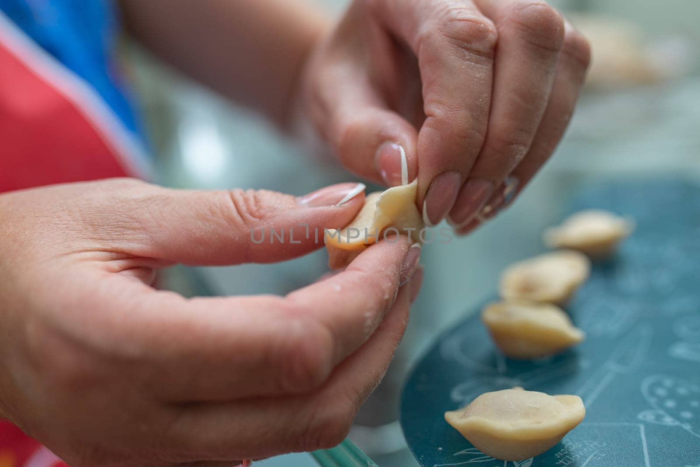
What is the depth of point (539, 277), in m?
0.366
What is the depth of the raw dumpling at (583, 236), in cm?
39.4
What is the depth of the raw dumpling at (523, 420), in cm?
28.8
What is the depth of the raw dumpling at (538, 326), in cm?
32.8
